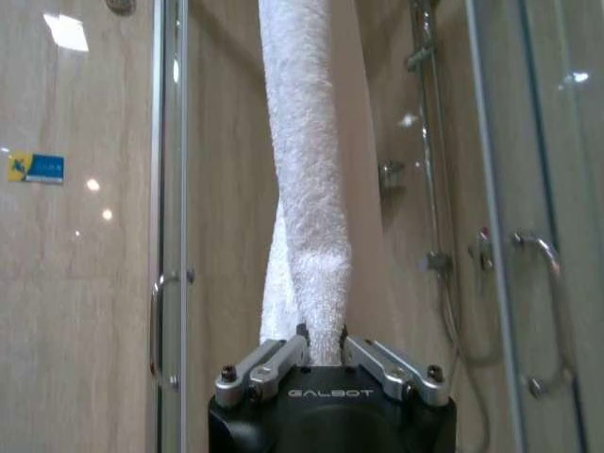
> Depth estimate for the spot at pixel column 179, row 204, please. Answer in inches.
22.9 in.
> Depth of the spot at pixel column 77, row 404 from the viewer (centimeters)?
83.0 cm.
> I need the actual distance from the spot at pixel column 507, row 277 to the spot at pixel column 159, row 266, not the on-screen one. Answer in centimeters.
59.6 cm.
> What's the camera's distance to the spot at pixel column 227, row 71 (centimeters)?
114.7 cm.
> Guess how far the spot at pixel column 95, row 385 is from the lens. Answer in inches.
33.5 in.
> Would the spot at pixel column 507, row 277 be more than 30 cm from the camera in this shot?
Yes.
